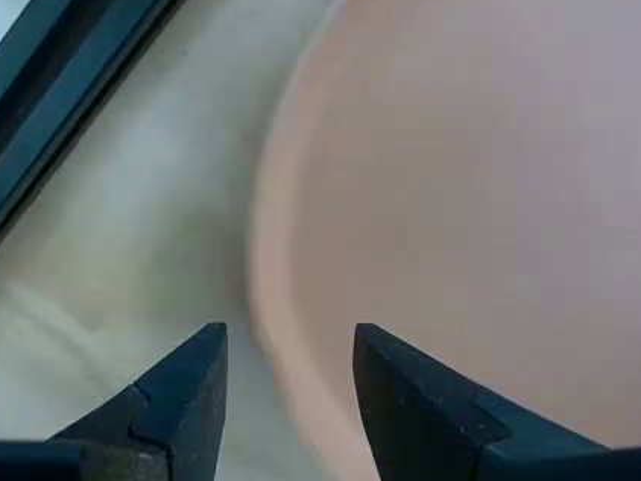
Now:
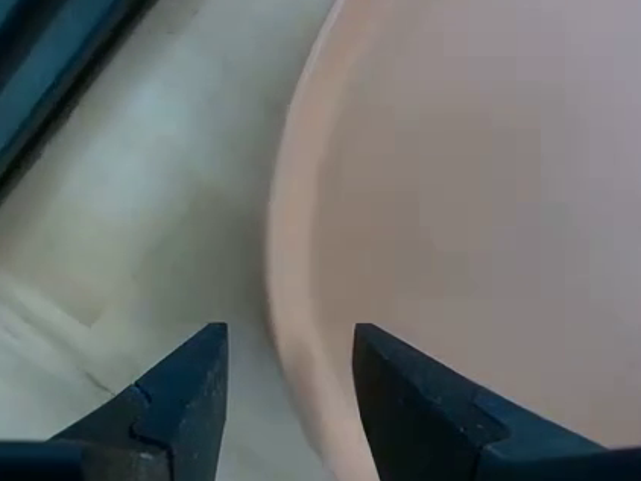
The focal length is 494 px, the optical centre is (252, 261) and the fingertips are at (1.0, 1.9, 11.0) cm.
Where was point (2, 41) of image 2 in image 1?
[23, 82]
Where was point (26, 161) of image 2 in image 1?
[39, 184]
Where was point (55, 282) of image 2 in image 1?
[65, 291]
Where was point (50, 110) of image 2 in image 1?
[62, 140]
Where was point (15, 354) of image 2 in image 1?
[28, 357]
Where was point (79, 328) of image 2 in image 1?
[85, 333]
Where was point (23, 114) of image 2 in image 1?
[40, 144]
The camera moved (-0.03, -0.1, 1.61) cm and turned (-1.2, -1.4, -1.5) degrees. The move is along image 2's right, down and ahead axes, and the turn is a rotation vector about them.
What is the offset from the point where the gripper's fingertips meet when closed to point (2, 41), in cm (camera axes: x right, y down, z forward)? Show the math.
Same point in image 1: (23, 82)
Lens distortion: small
Corrected for the turn = (23, 82) rotated by (1.2, 1.4, 1.5) degrees = (41, 66)
Parallax in x = 41 - 2 = 39 px
Pixels from centre = 41 - 252 = -211 px
Depth = (focal length * move right - pixels from centre * move ahead) / parallax = (494 * (-0.03) - (-211) * 1.61) / 39 = (-14.82 - (-339.71)) / 39 = 324.89 / 39 = 8.3 cm
Right of the camera = (x - centre x) * depth / focal length = (2 - 252) * 8.3 / 494 = -4.2 cm
Down from the camera = (y - centre y) * depth / focal length = (41 - 261) * 8.3 / 494 = -3.7 cm
Offset = (right, down, depth) - fingertips = (-4.2, -3.7, 8.3) - (1.0, 1.9, 11.0) = (-5.2, -5.6, -2.7) cm
Is that point where the fingertips would close? no
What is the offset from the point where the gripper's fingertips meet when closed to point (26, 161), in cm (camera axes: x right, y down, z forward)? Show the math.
Same point in image 1: (39, 184)
Lens distortion: small
Corrected for the turn = (39, 184) rotated by (1.2, 1.4, 1.5) degrees = (55, 169)
Parallax in x = 55 - 26 = 29 px
Pixels from centre = 55 - 252 = -197 px
Depth = (focal length * move right - pixels from centre * move ahead) / parallax = (494 * (-0.03) - (-197) * 1.61) / 29 = (-14.82 - (-317.17)) / 29 = 302.35 / 29 = 10.4 cm
Right of the camera = (x - centre x) * depth / focal length = (26 - 252) * 10.4 / 494 = -4.8 cm
Down from the camera = (y - centre y) * depth / focal length = (161 - 261) * 10.4 / 494 = -2.1 cm
Offset = (right, down, depth) - fingertips = (-4.8, -2.1, 10.4) - (1.0, 1.9, 11.0) = (-5.8, -4.0, -0.6) cm
Is that point where the fingertips would close? no
